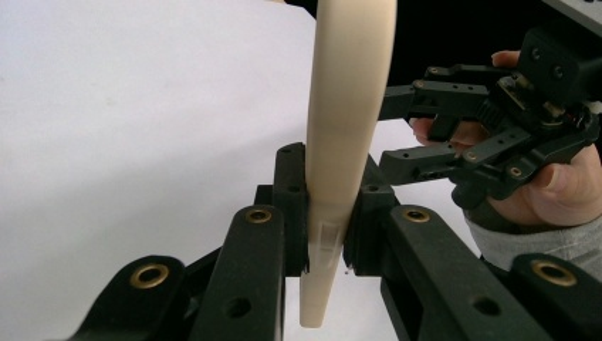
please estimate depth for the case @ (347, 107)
It's roughly 6.3 cm from the lens.

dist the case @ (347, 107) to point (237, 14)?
They're about 41.8 cm apart.

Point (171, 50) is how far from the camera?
I'd estimate 31.1 cm.

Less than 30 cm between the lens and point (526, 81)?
yes

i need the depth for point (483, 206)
It's about 25.6 cm away.

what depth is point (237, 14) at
I'd say 41.8 cm.

